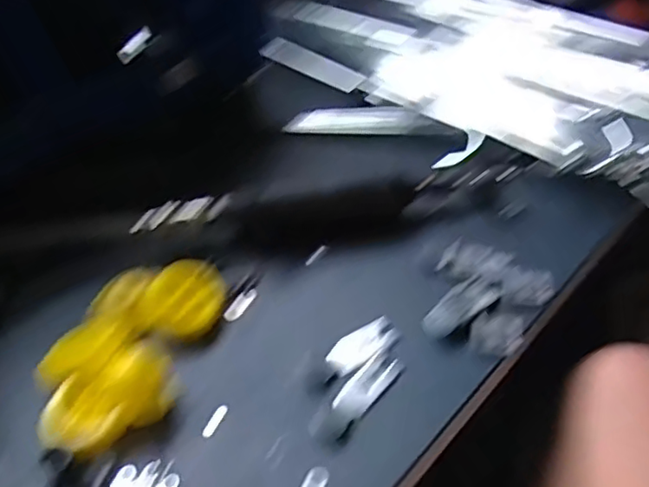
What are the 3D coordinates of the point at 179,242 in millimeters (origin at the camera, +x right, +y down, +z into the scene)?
(-107, -1, 462)

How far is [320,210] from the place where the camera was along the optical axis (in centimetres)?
47.6

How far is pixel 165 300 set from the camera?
408mm

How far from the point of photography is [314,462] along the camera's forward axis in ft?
1.108

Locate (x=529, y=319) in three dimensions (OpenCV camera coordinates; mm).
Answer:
(139, 51, 403)

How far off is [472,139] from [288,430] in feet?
1.021

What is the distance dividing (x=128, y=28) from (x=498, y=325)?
523 mm

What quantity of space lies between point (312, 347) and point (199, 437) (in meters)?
0.086

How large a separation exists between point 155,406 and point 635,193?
40.5 cm

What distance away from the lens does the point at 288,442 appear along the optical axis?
348 mm

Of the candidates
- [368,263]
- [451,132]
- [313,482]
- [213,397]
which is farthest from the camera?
[451,132]

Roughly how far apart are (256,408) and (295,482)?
53mm

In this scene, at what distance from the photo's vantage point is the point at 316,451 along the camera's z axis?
0.342 m

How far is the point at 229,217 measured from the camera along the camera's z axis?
47.0 centimetres

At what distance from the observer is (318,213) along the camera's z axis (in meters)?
0.477

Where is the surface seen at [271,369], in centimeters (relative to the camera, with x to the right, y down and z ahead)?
(-3.3, 8.0, 38.7)

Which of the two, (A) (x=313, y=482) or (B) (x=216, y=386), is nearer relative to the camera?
(A) (x=313, y=482)

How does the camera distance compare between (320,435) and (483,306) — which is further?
(483,306)

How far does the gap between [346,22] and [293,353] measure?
43.3cm

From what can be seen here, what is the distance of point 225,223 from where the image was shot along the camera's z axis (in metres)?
0.471

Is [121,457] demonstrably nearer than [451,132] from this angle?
Yes

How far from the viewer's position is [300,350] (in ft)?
1.289

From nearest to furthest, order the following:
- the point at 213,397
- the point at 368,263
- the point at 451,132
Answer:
the point at 213,397, the point at 368,263, the point at 451,132
